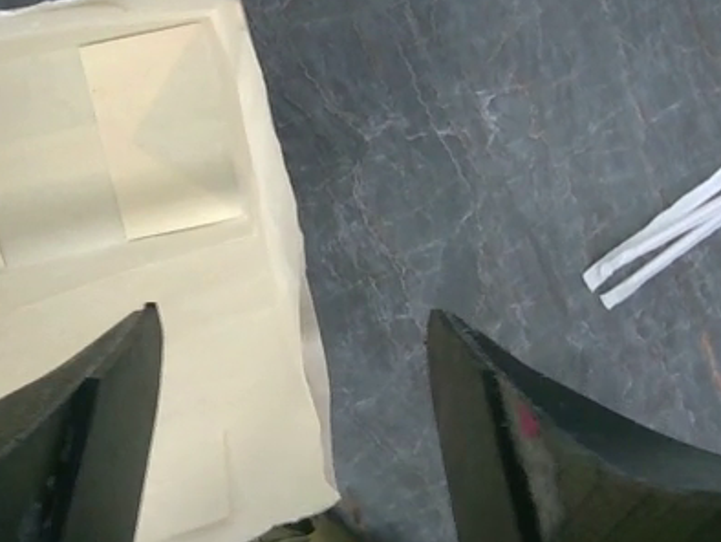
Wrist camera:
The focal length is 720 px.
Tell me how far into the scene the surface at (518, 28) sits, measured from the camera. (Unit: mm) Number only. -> 418
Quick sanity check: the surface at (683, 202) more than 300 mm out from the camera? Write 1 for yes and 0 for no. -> 1
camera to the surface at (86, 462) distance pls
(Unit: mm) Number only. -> 93
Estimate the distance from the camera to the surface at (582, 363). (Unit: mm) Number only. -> 494
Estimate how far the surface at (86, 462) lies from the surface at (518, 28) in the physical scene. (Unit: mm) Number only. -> 387
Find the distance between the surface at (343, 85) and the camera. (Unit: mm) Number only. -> 404
